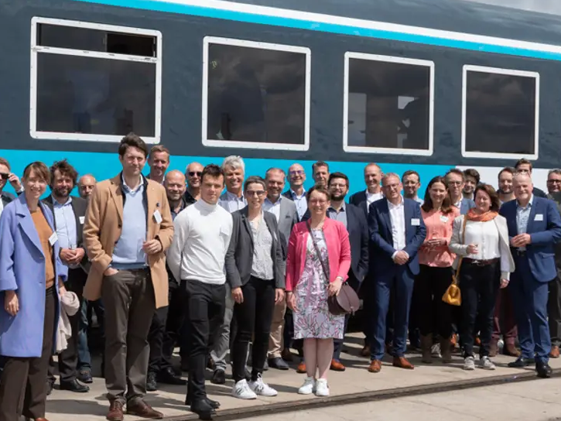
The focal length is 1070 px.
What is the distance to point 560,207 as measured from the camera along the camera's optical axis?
10.7 m

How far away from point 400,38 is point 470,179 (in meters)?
1.61

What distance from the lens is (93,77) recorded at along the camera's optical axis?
8.98 meters

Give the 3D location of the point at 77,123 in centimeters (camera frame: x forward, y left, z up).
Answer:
(891, 170, 73)

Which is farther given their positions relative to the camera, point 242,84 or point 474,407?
point 242,84

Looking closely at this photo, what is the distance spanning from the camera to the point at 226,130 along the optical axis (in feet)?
32.4

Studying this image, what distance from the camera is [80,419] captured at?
715 centimetres

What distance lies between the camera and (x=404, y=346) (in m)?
9.96

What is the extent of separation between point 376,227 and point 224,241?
2.47 m

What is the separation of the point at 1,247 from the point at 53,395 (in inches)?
73.2

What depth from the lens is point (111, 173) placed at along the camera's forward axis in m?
9.10

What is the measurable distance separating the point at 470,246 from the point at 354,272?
1.06 m

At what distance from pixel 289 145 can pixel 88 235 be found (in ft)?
11.8

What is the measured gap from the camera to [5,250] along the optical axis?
6.61 metres

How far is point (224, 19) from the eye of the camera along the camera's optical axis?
388 inches

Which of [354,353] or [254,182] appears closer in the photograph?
[254,182]

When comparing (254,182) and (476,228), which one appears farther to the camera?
(476,228)

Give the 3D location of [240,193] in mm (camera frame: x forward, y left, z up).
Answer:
(8579, 325, 139)

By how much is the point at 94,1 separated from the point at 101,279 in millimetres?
2924

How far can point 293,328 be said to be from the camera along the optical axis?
8.69 meters

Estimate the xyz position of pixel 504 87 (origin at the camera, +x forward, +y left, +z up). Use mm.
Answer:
(12225, -2441, 1358)
